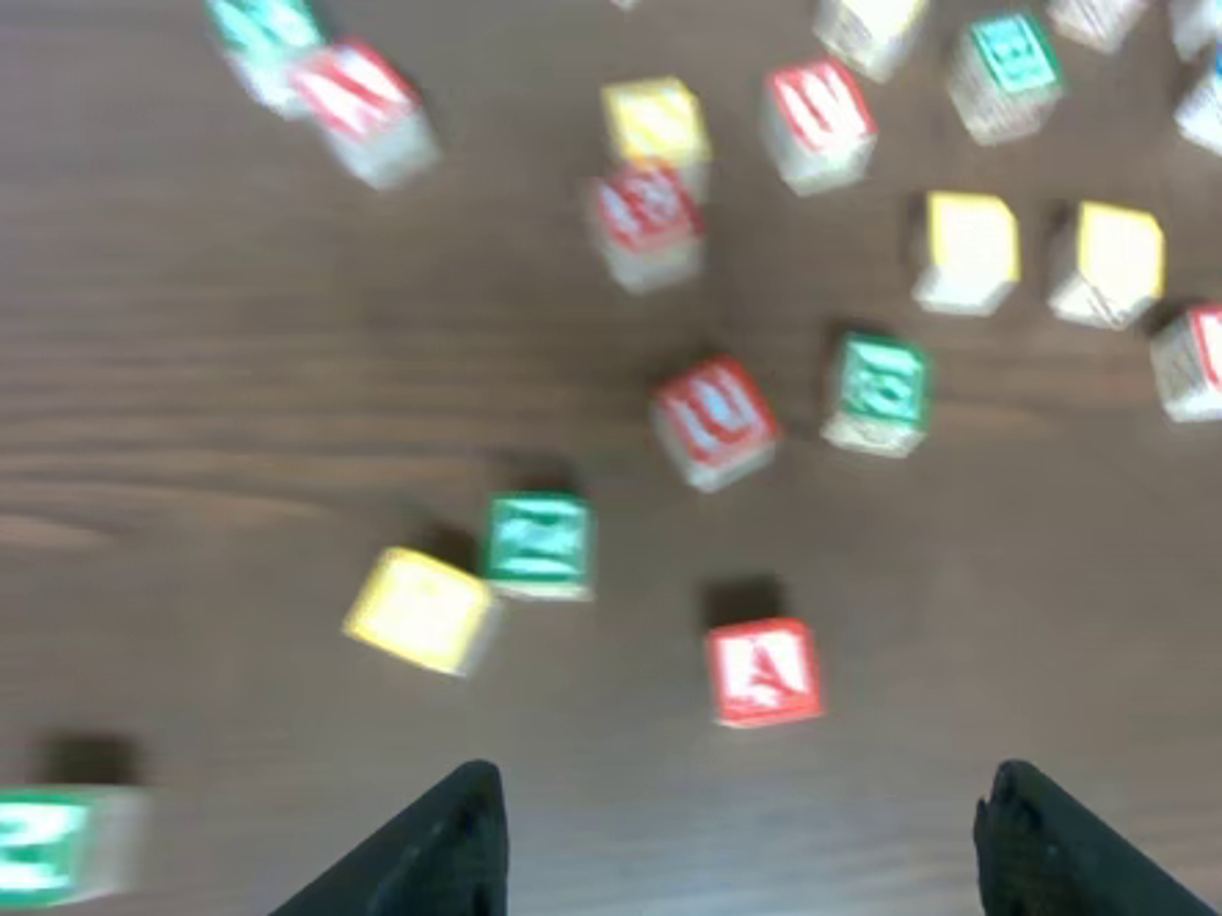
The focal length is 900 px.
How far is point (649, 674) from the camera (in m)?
0.309
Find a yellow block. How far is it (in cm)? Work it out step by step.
Position in the image: (420, 608)
Endpoints: (365, 585), (478, 636)
Size in the image = √((478 - 365)² + (636 - 585)²) = 124 px
Real size ≈ 3.8 cm
Distance from the camera = focal length × real size / size in the image = 900 × 3.8 / 124 = 27.6 cm
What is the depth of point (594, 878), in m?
0.291
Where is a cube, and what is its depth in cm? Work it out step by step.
Position in the image: (759, 652)
Endpoints: (756, 621), (772, 725)
Size in the image = √((772 - 756)² + (725 - 621)²) = 105 px
Real size ≈ 3.3 cm
Distance from the camera = focal length × real size / size in the image = 900 × 3.3 / 105 = 28.3 cm
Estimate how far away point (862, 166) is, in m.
0.366
